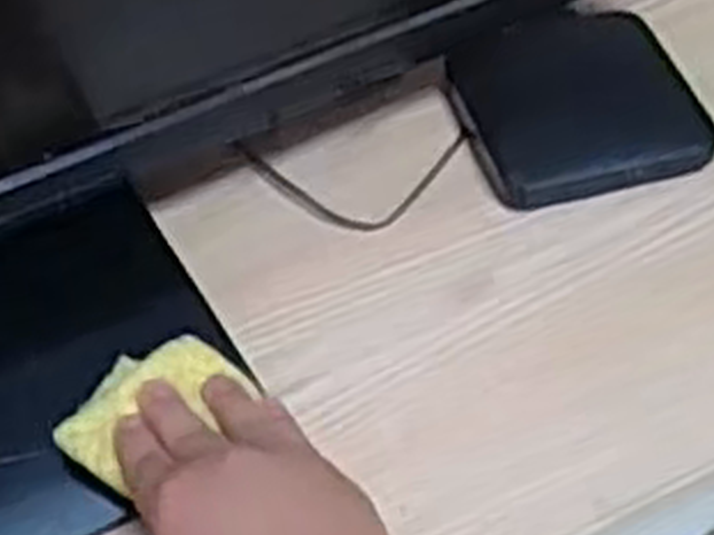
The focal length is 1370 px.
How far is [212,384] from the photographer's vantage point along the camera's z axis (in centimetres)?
58.1

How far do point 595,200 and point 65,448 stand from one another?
0.29 metres

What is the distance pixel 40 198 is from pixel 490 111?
25.3 cm

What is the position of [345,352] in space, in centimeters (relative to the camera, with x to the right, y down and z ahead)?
(-0.5, 3.9, 63.6)

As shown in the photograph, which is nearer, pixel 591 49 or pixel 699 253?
pixel 699 253

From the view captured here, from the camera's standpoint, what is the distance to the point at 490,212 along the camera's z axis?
68.5cm

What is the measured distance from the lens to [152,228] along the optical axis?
2.147ft

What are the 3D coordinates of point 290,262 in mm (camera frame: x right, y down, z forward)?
(-32, -2, 658)

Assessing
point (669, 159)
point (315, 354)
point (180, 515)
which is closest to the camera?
point (180, 515)

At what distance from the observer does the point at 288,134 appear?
2.333 ft

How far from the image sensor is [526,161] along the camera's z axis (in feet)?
2.29

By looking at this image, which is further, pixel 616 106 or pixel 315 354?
pixel 616 106

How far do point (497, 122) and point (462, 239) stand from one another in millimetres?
78

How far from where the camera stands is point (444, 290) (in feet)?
2.16

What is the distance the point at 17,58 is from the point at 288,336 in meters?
0.21

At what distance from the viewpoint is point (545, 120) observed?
71.3 centimetres

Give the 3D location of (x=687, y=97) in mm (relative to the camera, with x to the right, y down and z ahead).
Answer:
(167, -86, 714)

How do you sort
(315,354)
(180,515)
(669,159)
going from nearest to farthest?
1. (180,515)
2. (315,354)
3. (669,159)

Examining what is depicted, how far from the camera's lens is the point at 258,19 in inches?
30.32

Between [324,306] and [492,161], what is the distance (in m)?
0.12

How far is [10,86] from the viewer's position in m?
0.69

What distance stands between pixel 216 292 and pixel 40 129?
14.0cm

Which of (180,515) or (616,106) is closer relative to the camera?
(180,515)
